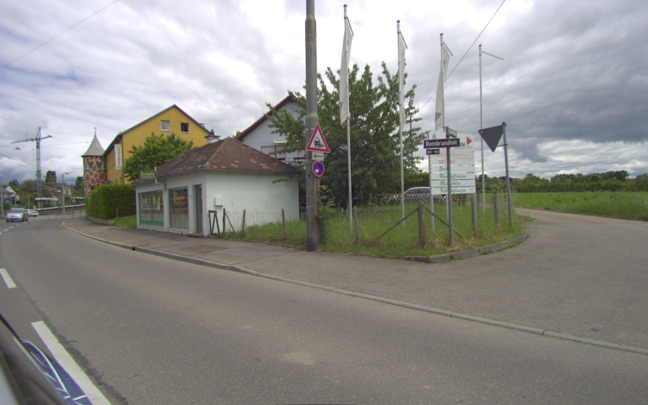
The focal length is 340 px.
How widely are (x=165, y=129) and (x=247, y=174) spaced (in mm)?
29691

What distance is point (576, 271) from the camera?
5.84m

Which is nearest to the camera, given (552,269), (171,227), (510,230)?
(552,269)

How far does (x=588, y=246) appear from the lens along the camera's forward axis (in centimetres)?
776

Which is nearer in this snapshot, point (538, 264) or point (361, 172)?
point (538, 264)

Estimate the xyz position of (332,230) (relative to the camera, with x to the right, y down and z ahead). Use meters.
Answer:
(0.37, 0.80, 9.44)

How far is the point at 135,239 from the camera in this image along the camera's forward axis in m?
14.7

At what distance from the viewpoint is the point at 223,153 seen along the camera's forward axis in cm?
1508

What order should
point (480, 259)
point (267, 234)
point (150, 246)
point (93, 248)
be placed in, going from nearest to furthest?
point (480, 259), point (267, 234), point (150, 246), point (93, 248)

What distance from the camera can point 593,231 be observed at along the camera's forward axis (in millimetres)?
10025

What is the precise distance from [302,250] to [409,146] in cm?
1112

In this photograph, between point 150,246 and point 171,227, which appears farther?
point 171,227

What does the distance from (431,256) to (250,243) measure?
6255 mm

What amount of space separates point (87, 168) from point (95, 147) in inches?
119

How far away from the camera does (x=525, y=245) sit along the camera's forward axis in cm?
810

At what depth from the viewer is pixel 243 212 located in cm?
1202

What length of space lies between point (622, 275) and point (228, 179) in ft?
40.9

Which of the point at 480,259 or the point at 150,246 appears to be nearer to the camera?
the point at 480,259

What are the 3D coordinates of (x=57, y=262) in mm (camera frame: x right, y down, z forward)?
(-7295, 1664, 9391)

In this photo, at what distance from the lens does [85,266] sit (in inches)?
341

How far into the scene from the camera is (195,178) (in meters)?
14.1

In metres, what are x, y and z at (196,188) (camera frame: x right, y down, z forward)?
(-5.28, -0.53, 14.49)

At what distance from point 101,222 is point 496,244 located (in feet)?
99.3
